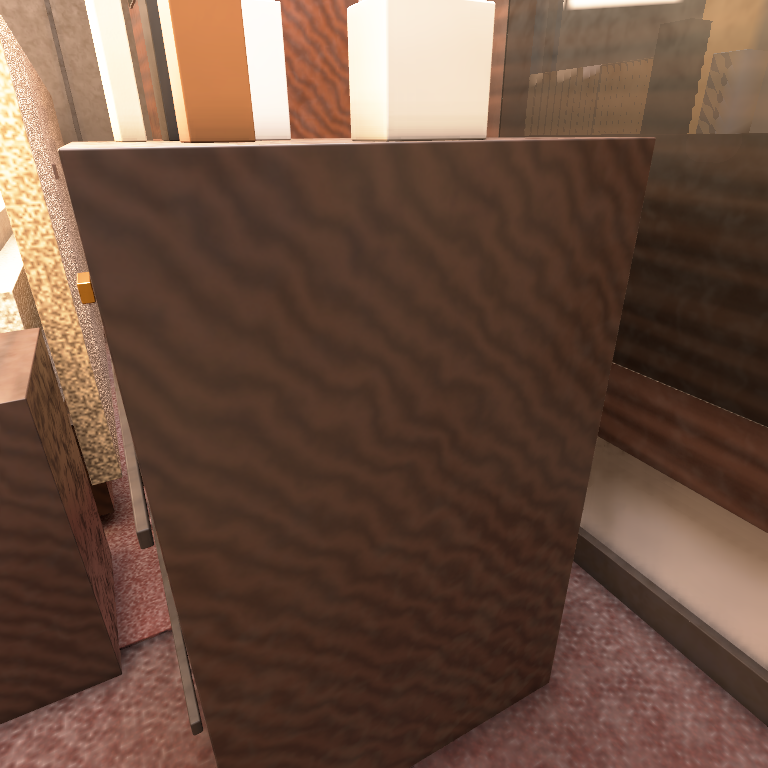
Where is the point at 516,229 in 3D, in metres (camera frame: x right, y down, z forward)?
(0.124, -0.145, 0.484)

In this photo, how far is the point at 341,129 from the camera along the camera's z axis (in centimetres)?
134.3

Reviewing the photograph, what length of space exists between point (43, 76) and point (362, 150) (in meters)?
3.376

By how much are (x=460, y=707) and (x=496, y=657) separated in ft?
0.310

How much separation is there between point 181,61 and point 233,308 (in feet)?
0.754

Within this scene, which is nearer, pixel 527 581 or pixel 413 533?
pixel 413 533

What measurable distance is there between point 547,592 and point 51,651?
31.07 inches

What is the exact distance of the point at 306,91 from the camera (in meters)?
1.269

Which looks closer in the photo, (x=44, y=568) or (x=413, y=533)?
(x=413, y=533)

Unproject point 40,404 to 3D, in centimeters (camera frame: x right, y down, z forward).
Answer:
(-50.6, 3.0, 76.2)

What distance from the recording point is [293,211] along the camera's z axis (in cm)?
38.0

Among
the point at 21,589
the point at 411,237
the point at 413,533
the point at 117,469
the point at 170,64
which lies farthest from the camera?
the point at 117,469

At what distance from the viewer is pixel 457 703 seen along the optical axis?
0.769 m

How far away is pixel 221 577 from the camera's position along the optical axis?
475 millimetres

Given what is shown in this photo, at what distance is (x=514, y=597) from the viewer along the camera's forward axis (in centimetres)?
73.2

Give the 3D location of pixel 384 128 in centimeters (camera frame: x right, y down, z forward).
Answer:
(0.0, -20.4, 41.4)

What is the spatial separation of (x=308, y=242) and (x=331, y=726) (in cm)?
58.8

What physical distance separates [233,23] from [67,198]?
156.5 centimetres

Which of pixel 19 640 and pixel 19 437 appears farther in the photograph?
pixel 19 640

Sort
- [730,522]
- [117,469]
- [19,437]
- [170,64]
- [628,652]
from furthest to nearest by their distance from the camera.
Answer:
[117,469]
[628,652]
[730,522]
[19,437]
[170,64]

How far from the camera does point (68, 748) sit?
805mm

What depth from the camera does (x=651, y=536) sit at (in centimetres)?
96.8

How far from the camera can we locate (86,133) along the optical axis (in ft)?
9.790
